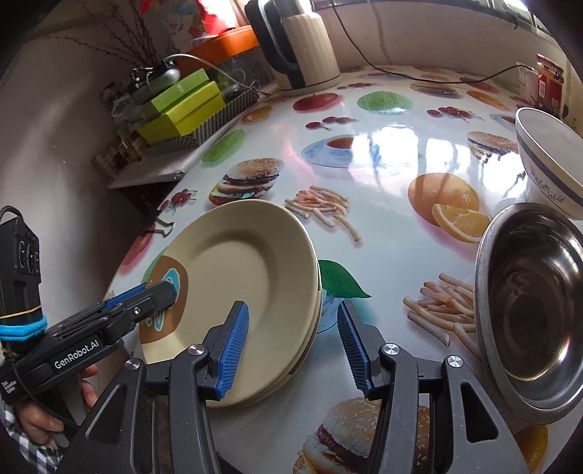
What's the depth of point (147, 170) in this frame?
19 inches
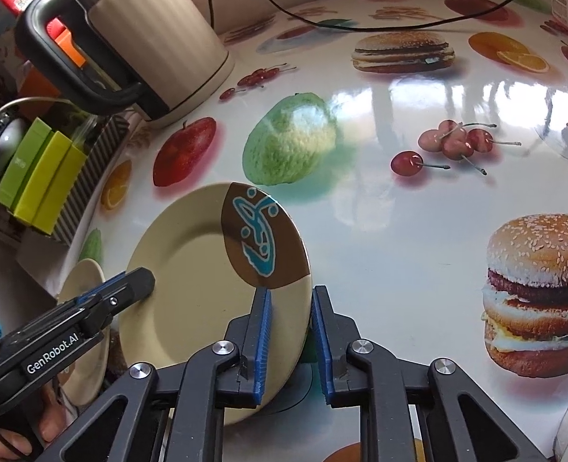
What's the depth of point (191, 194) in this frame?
7 inches
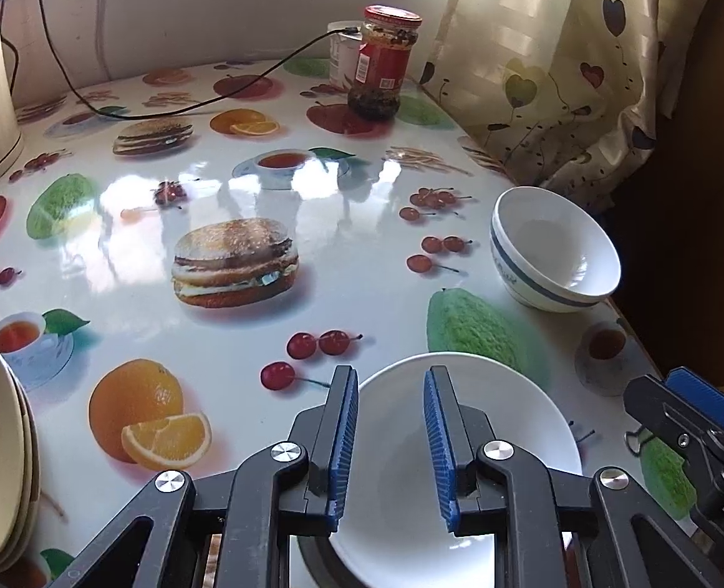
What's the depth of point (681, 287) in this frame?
28 inches
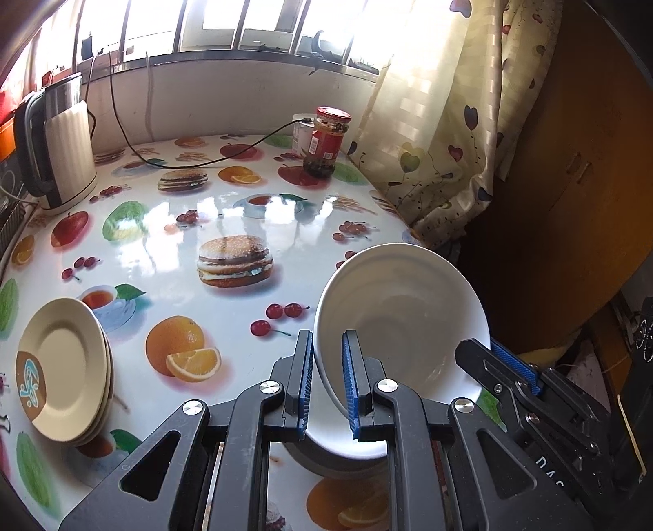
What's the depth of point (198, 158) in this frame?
17 inches
